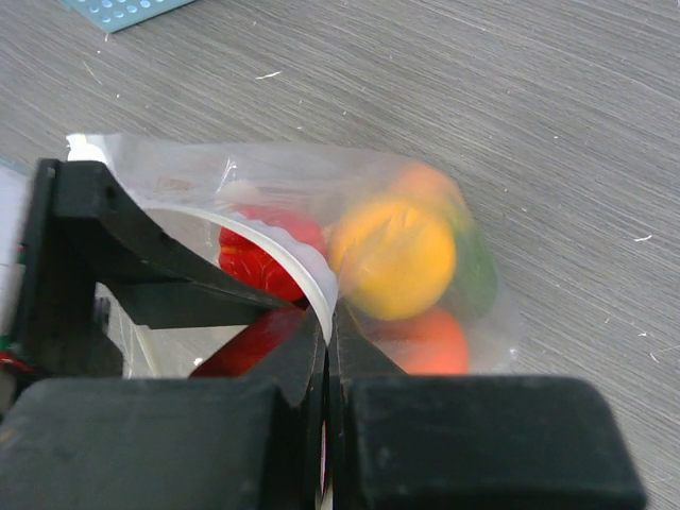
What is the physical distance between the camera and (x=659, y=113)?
1.049 ft

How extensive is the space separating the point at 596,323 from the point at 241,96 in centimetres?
35.9

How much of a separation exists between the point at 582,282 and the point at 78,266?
0.33 meters

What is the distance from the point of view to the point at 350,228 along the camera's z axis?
24.9 cm

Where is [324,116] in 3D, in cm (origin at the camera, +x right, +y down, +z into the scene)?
(-0.9, -12.8, 37.2)

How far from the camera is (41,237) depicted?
11.1 centimetres

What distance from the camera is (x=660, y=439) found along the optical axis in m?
0.30

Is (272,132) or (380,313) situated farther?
(272,132)

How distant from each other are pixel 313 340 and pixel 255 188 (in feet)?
0.93

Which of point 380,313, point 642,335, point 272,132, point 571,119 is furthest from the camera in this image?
point 272,132

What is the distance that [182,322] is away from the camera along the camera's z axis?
0.18m

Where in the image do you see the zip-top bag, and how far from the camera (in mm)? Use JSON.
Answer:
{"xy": [266, 170], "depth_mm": 373}

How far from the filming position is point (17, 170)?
0.43 m

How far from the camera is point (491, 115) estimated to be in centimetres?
34.4

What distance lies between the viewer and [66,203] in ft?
0.38

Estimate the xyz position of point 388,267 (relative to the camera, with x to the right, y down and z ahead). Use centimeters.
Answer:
(3.1, 0.4, 23.8)

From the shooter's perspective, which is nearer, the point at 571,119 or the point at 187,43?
the point at 571,119

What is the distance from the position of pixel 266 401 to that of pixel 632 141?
0.38m
